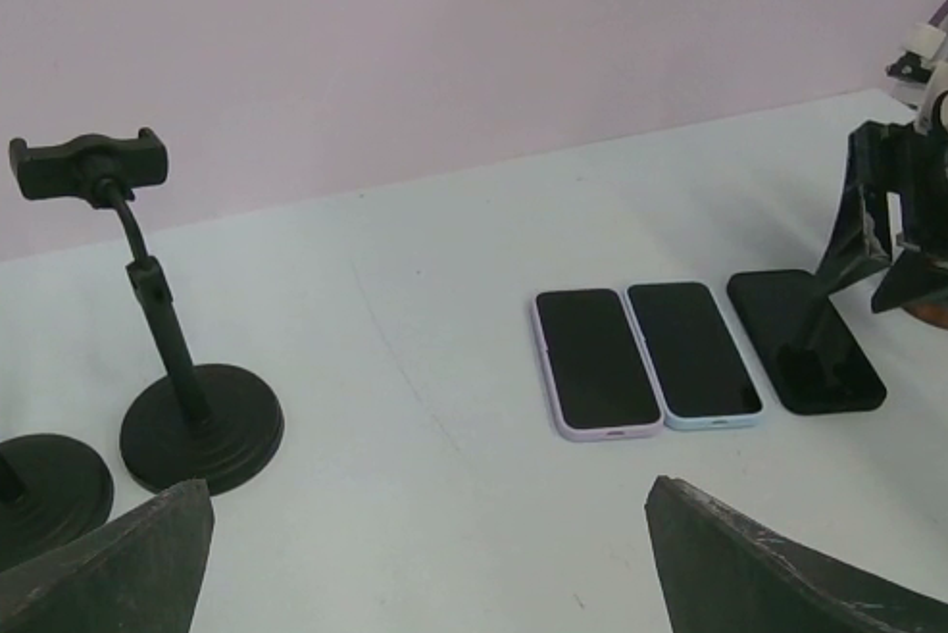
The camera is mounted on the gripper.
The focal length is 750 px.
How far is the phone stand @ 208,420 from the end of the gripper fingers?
roughly 40.1 centimeters
